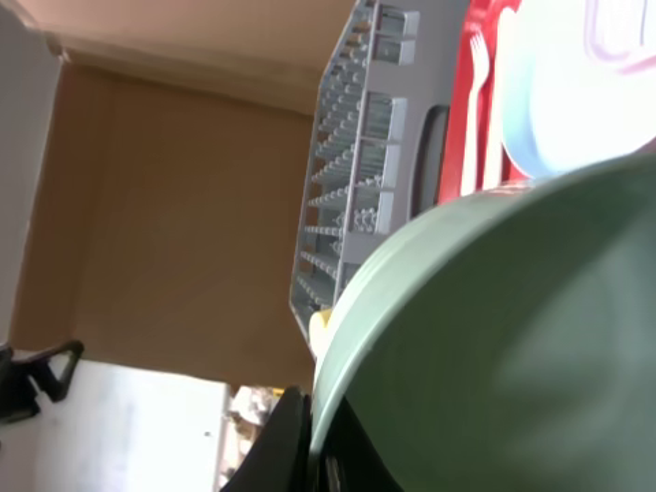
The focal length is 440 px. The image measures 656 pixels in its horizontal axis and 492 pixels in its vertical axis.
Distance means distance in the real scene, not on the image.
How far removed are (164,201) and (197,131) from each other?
0.612 ft

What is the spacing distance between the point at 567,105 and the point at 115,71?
1054 millimetres

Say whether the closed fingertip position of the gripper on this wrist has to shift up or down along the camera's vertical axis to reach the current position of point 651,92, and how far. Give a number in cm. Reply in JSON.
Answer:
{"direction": "up", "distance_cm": 11.3}

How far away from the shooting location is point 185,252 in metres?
1.054

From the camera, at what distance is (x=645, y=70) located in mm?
235

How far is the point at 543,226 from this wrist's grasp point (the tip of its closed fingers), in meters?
0.070

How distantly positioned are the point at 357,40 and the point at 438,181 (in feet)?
1.140

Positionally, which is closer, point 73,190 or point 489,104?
point 489,104

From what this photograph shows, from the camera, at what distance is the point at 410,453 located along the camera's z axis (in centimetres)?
12.8

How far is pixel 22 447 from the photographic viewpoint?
232.6 cm

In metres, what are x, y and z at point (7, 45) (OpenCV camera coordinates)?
(-1.678, -1.048, 2.234)

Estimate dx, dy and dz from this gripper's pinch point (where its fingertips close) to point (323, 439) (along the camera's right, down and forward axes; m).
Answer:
(0.003, -0.004, -0.025)

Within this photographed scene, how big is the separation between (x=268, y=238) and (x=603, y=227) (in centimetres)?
99.3

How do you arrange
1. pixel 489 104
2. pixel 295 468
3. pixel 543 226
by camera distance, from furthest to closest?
pixel 489 104
pixel 543 226
pixel 295 468

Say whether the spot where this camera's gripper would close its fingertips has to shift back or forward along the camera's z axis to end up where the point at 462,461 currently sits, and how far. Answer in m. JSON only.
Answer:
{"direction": "forward", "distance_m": 0.039}

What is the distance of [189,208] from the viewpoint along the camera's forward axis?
1056 millimetres

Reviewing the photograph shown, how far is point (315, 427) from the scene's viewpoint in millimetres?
72

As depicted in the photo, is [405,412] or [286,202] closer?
[405,412]

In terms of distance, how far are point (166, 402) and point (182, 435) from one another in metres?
0.207

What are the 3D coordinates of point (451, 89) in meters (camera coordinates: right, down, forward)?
(0.133, -0.170, 0.483)

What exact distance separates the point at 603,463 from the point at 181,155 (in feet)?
3.485

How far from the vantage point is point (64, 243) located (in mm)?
1015

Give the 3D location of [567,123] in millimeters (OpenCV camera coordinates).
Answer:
(155, -79, 290)

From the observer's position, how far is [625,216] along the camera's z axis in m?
0.107

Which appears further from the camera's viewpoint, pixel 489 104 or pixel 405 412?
pixel 489 104

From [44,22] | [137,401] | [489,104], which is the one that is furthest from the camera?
[137,401]

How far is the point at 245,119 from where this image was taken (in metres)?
1.077
